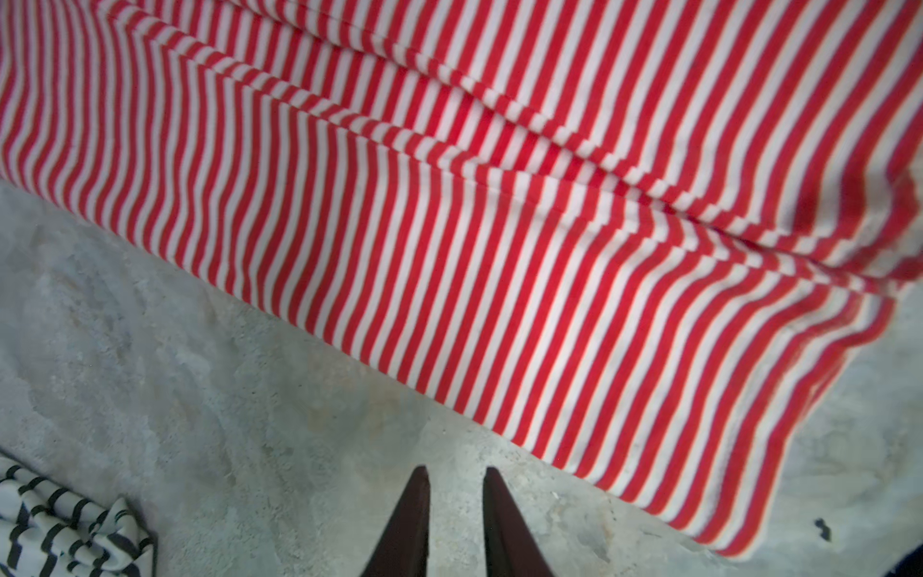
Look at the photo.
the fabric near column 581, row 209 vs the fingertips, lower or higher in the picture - Higher.
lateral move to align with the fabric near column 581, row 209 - Right: 47 mm.
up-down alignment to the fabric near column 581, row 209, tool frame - Up: 59 mm.
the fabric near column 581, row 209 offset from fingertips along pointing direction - 59 mm.
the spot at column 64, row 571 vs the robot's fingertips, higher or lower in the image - Lower.
